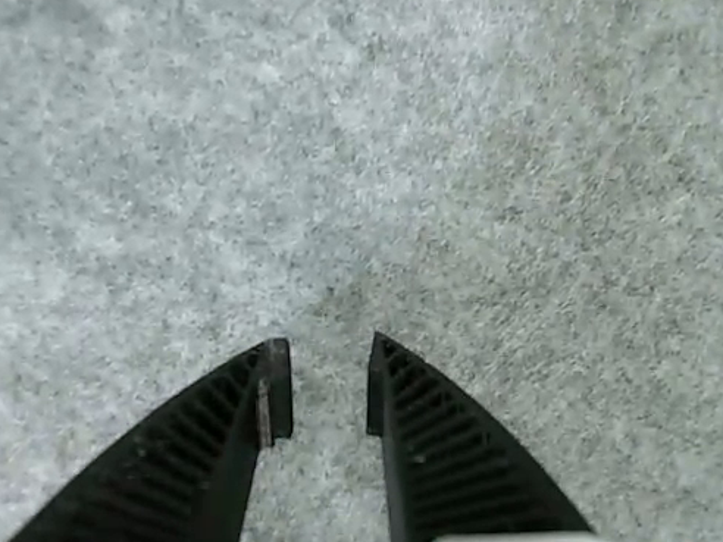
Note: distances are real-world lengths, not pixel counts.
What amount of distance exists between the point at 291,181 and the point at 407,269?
32 millimetres

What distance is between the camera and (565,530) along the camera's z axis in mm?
83

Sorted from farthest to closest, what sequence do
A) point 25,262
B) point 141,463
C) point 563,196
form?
point 563,196 → point 25,262 → point 141,463

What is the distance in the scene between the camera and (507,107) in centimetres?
14.6

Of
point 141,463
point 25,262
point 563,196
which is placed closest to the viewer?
point 141,463

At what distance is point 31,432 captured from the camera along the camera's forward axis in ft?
0.45

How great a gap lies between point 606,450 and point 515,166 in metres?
0.07

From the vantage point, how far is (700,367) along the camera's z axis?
0.536 feet

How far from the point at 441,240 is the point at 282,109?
4.4 centimetres

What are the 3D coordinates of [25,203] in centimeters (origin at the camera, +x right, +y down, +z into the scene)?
(-6.6, -1.3, 12.8)

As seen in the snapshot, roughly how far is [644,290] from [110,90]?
0.408 ft

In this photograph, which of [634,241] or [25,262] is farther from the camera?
[634,241]

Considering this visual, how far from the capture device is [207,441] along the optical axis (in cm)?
9.9

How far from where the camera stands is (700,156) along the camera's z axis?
0.16 m

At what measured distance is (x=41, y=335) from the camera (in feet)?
0.43

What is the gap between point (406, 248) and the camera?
14.6cm

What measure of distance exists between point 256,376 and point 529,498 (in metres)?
0.05

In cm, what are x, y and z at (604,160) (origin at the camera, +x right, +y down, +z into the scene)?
(5.4, -2.5, 15.2)

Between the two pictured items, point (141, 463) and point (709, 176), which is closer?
point (141, 463)

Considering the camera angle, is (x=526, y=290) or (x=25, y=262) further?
(x=526, y=290)

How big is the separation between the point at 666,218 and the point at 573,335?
34mm

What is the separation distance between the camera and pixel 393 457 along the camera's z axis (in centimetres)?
9.7

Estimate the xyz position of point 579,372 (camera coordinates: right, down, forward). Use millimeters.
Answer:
(50, 23, 158)
